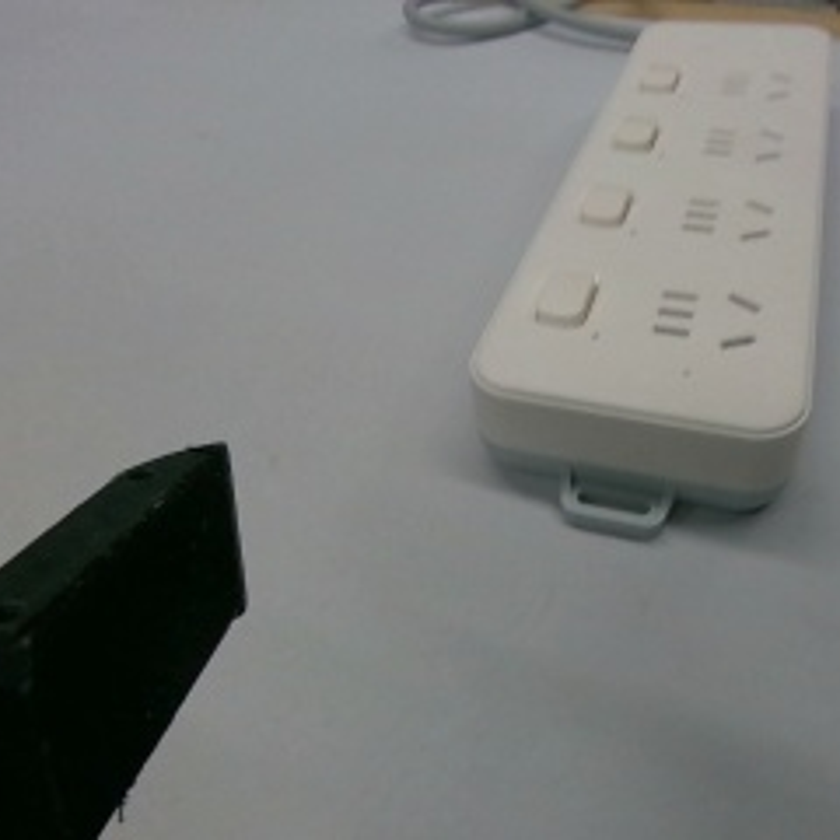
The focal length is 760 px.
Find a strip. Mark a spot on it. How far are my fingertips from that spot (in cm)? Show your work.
Where the fingertips would meet: pixel (576, 463), depth ≈ 11.2 cm
Strip: pixel (670, 264), depth ≈ 18.3 cm
Ahead = object depth − fingertip depth = 18.3 − 11.2 = 7.1 cm
Right of the fingertips ≈ 2.8 cm
Down from the fingertips ≈ -4.4 cm
Total distance = √(ahead² + right² + down²) = √(7.1² + 2.8² + (-4.4)²) = 8.8 cm
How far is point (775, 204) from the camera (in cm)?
19.8
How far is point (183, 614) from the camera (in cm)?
8.1
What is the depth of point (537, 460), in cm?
16.8
